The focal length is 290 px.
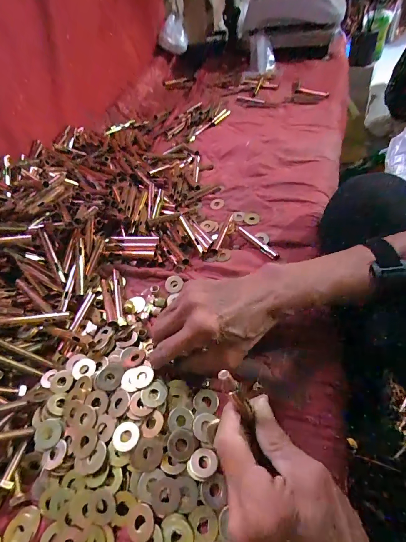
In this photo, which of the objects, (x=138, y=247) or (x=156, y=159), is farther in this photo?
(x=156, y=159)

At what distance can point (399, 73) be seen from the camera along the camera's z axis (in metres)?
1.276

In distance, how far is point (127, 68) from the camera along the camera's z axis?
753 mm

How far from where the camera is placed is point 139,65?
2.544 ft

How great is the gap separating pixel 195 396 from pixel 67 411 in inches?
5.11

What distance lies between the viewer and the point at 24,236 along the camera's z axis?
39.6cm

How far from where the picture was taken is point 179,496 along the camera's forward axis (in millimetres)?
245

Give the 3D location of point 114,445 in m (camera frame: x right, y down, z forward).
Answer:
(-0.080, 0.159, 0.266)

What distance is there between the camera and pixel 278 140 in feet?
2.028

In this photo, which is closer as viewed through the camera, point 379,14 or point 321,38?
point 321,38

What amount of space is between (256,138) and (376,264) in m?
0.426

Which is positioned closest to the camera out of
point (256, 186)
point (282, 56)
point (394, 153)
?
point (256, 186)

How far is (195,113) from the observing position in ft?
2.481

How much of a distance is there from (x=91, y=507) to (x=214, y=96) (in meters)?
0.870

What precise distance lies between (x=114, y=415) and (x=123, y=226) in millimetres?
279

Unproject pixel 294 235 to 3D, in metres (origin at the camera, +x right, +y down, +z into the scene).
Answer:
(0.136, -0.053, 0.438)

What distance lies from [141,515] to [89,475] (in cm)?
5.6

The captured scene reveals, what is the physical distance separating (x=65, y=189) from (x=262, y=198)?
1.044 ft

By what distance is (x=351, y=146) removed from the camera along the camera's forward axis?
4.679 ft

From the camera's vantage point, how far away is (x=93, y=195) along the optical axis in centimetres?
47.7

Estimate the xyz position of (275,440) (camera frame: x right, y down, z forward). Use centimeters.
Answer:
(5.4, 12.6, 21.8)

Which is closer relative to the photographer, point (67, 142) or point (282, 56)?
point (67, 142)

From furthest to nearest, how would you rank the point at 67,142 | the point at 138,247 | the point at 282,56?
1. the point at 282,56
2. the point at 67,142
3. the point at 138,247
